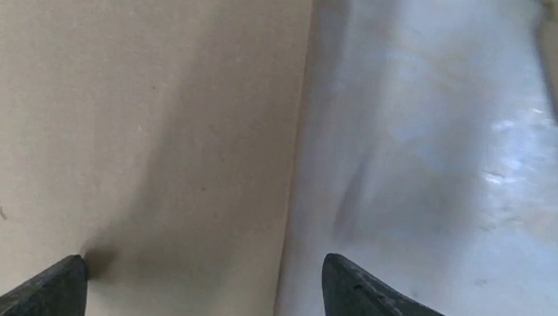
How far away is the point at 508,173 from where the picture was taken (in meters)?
0.141

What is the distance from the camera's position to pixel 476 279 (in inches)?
5.92

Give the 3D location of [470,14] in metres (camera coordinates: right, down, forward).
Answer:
(0.047, -0.035, 0.134)

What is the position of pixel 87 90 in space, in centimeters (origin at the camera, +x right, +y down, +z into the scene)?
(-5.3, -1.8, 13.3)

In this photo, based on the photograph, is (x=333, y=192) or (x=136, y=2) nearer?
(x=136, y=2)

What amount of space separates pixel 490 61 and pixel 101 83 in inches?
3.98

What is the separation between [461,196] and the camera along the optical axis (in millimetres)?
145

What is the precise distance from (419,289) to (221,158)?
0.074 m

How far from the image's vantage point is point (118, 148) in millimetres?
136

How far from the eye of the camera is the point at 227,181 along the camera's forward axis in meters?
0.135

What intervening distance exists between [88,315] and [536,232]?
0.133 m

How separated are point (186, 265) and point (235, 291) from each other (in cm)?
1.6

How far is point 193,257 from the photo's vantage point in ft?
0.458

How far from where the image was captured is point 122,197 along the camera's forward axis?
13.8 cm

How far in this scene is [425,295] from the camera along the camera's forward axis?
15.5 centimetres

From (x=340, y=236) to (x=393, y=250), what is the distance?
0.016 m

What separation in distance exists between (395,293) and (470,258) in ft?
0.152

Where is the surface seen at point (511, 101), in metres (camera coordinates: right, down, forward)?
(0.059, -0.014, 0.137)

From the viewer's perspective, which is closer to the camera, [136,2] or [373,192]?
[136,2]

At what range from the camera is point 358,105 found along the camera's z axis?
14.5cm
